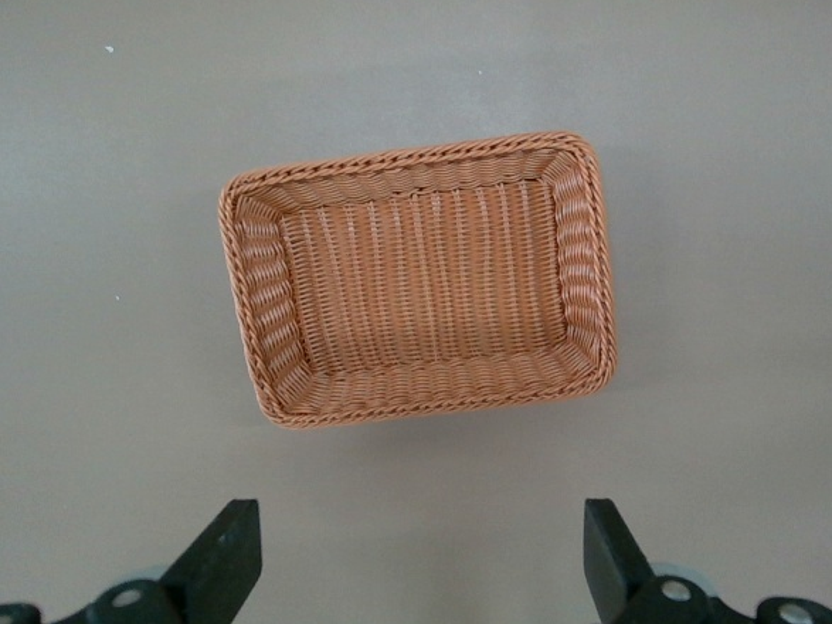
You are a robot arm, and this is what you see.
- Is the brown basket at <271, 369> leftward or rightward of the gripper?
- Left
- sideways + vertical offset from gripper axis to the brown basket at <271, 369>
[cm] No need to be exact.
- Left by 17 centimetres / down by 3 centimetres
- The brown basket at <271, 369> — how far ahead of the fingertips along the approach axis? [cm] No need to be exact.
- 36 centimetres
